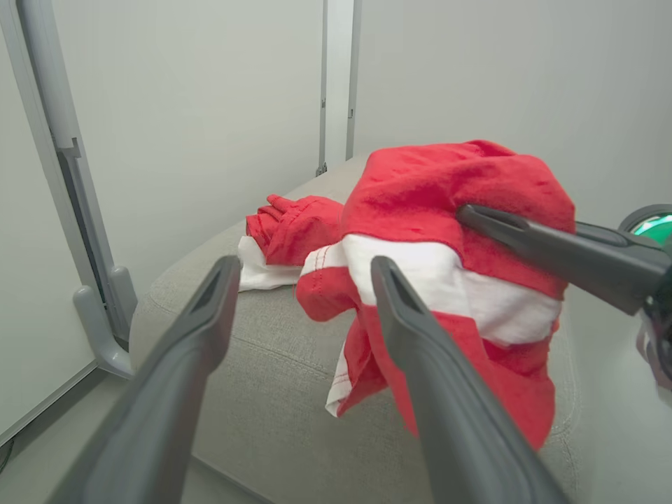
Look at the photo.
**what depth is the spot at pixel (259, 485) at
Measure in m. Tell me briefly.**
Roughly 0.414 m from the viewpoint.

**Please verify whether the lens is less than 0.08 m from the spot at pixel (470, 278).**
No

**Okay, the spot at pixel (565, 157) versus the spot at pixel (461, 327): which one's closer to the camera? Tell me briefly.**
The spot at pixel (461, 327), it seems.

